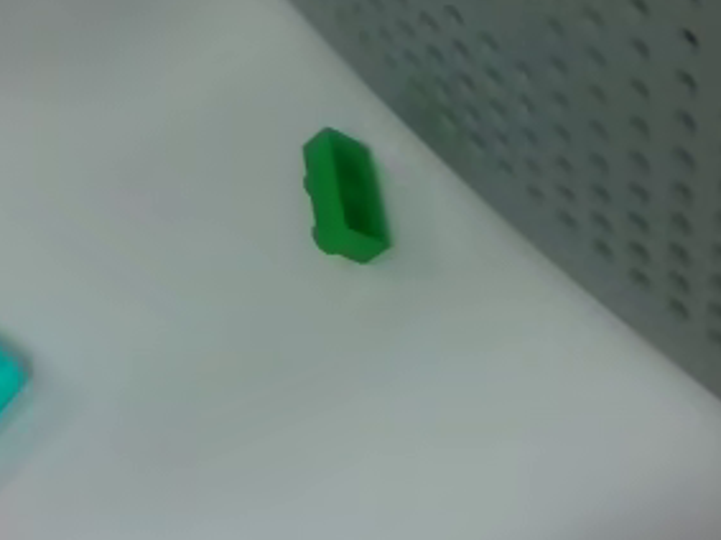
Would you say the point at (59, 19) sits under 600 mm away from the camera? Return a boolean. true
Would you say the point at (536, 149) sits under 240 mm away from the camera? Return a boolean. false
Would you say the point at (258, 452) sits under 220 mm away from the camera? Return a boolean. false
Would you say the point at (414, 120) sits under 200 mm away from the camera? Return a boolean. false
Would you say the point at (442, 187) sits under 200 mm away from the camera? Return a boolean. false
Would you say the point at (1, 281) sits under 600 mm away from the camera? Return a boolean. true
